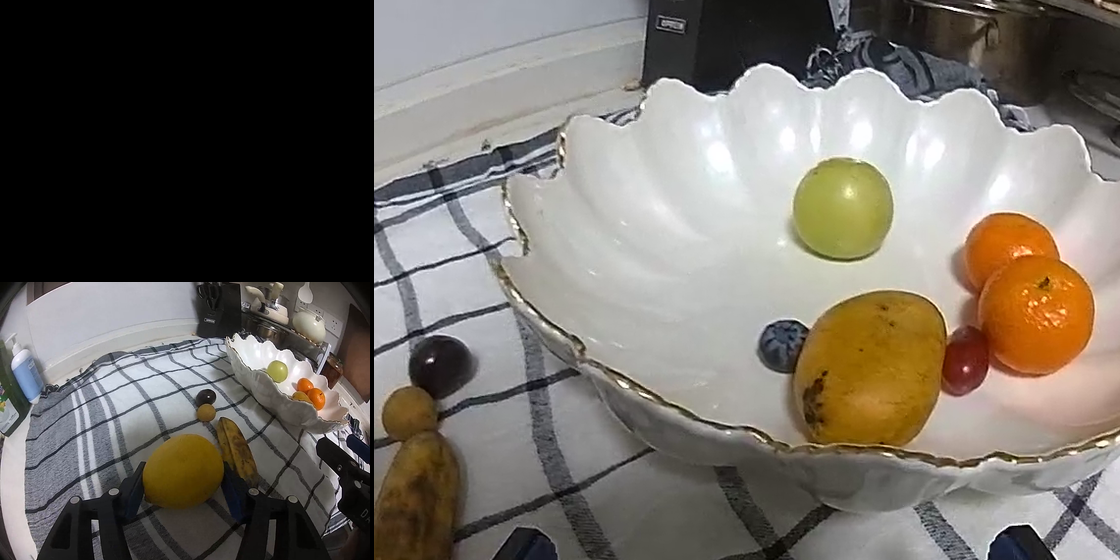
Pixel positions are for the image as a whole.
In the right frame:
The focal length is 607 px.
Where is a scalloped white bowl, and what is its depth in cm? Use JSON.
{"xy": [664, 277], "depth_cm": 27.0}
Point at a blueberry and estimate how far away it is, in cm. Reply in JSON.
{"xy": [783, 344], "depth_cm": 22.4}
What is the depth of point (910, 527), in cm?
19.1
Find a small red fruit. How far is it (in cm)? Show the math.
Position in the image: (964, 360)
Endpoints: (965, 326), (965, 395)
Size in pixels = 395 - 326 = 69 px
True size ≈ 2.6 cm
Distance = focal length * true size / size in pixels = 607 * 2.6 / 69 = 22.9 cm
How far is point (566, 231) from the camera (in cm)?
23.6
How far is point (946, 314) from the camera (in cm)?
26.2
